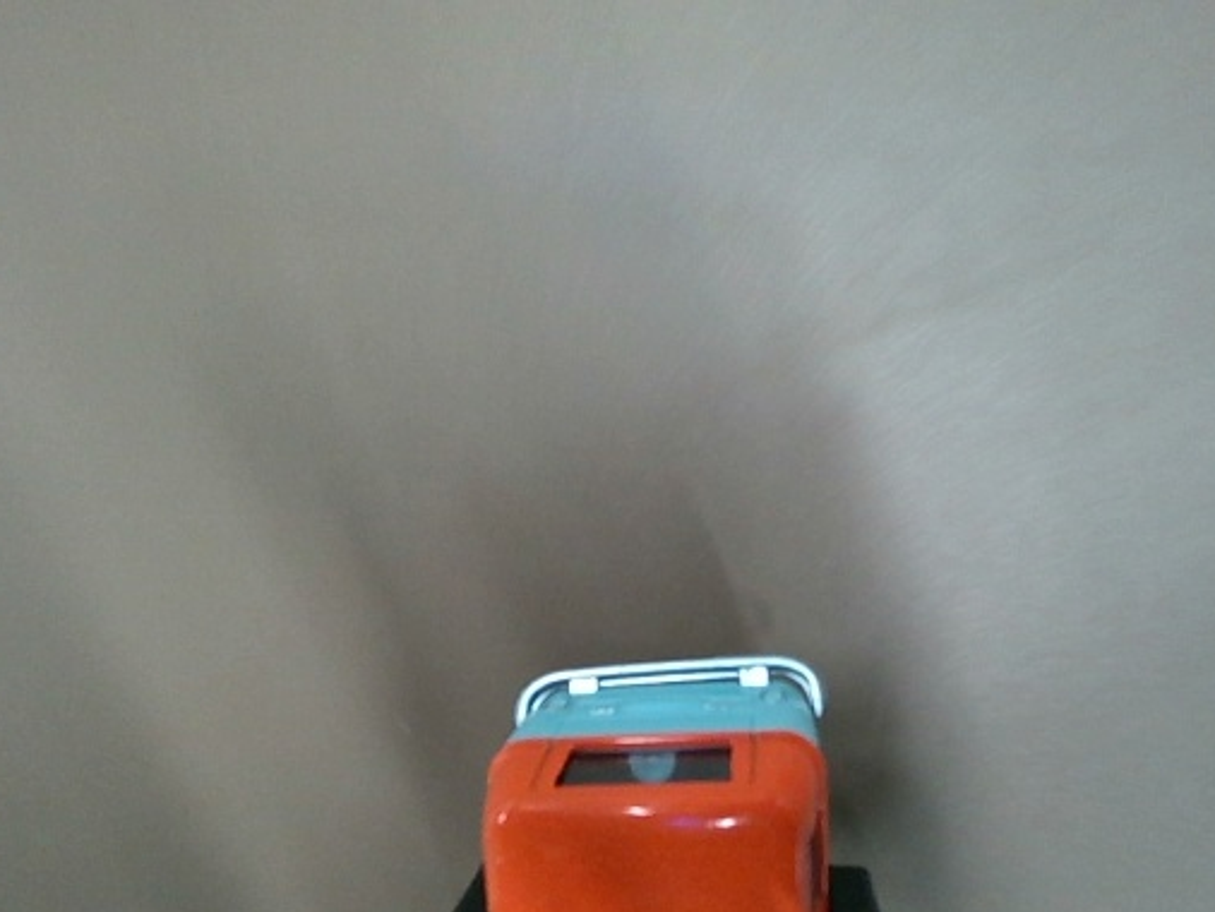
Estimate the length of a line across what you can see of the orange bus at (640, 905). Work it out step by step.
Real size ≈ 4.6 cm
Edges: (491, 907), (827, 904)
Size in the image = √((827 - 491)² + (907 - 904)²) = 336 px
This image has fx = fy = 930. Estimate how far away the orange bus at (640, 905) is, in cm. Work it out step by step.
Distance from the camera = focal length × real size / size in the image = 930 × 4.6 / 336 = 12.7 cm
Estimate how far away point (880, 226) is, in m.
0.177
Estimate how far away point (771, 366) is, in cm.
18.1
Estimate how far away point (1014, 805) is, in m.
0.194
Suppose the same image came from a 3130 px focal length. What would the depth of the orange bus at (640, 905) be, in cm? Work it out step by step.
Distance from the camera = focal length × real size / size in the image = 3130 × 4.6 / 336 = 42.9 cm
